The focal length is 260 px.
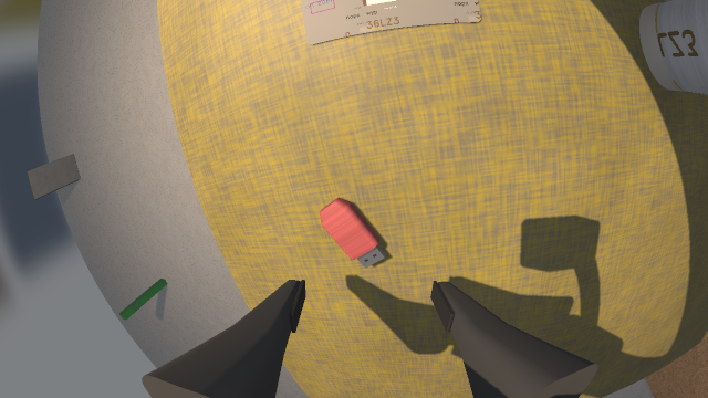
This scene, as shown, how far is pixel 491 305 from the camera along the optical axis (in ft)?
0.474

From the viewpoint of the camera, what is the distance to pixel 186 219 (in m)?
1.194

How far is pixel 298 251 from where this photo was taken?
16.3 cm

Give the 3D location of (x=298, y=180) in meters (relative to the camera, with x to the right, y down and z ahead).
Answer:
(-0.031, -0.010, 0.144)

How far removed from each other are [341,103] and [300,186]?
0.169 ft

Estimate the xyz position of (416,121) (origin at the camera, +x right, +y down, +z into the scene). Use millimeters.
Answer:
(30, -37, 118)

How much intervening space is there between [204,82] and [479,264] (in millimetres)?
201

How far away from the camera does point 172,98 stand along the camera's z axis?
14.6 centimetres

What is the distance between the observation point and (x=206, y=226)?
1.166 metres

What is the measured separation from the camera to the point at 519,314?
14.2 centimetres

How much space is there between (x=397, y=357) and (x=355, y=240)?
0.388 feet

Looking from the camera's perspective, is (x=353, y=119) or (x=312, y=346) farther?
(x=312, y=346)

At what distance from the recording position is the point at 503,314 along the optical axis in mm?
145

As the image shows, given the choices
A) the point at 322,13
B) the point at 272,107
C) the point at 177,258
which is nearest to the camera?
the point at 322,13

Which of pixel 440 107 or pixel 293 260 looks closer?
pixel 440 107

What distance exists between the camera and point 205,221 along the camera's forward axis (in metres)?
1.157

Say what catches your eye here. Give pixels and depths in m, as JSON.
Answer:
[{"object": "plug", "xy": [351, 232], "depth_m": 0.136}]

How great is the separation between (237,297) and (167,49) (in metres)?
1.455
